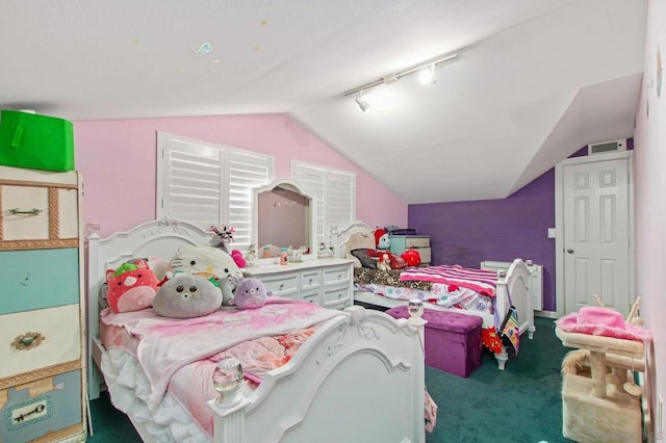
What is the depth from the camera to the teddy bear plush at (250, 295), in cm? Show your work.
Edges: (233, 294), (270, 294)
Real size parallel to the image plane ≈ 23.4 cm
Size in the image = 270 - 233 = 37 px
Focal length ≈ 320 px
Depth = focal length * real size / size in the image = 320 * 23.4 / 37 = 202.4 cm
